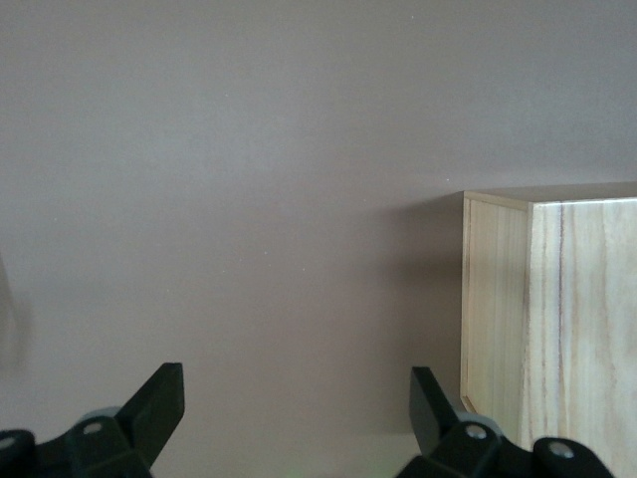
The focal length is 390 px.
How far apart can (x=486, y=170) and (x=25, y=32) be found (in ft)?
2.340

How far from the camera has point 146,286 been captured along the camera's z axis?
633 millimetres

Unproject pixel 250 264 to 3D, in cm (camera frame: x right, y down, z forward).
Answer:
(-11.4, 3.4, 61.9)

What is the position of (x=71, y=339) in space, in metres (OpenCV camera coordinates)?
(-0.430, 0.165, 0.657)

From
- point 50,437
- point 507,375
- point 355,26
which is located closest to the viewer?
point 507,375

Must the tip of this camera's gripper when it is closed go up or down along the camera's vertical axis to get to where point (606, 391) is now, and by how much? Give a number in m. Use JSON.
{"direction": "down", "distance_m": 0.096}

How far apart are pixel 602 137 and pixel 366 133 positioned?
0.346 meters

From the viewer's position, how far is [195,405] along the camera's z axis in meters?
0.671

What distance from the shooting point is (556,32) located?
537mm

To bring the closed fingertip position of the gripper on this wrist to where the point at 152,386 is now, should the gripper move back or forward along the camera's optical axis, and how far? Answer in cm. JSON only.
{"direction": "back", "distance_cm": 3.6}

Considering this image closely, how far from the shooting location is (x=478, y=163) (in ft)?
1.887

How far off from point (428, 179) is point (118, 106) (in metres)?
0.482

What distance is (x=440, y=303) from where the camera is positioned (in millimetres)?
618

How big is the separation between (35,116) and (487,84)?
2.237ft

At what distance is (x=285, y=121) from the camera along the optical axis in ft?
1.887

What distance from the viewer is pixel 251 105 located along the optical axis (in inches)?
22.54

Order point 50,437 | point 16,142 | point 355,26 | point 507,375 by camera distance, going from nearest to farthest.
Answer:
1. point 507,375
2. point 355,26
3. point 16,142
4. point 50,437

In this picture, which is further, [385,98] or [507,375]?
[385,98]

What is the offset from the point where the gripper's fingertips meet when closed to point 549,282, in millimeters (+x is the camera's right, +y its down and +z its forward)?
(242, -23, 224)

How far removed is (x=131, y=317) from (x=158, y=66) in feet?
1.318

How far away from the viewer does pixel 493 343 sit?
494 millimetres

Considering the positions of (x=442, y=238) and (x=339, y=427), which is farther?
(x=339, y=427)

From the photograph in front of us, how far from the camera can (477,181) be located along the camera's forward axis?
580mm

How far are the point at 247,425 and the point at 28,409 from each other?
0.395 m

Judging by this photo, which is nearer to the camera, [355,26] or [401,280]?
[355,26]

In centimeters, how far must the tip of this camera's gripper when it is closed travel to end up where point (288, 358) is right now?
50.2

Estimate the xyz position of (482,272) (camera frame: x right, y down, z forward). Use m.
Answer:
(0.220, 0.040, 0.526)
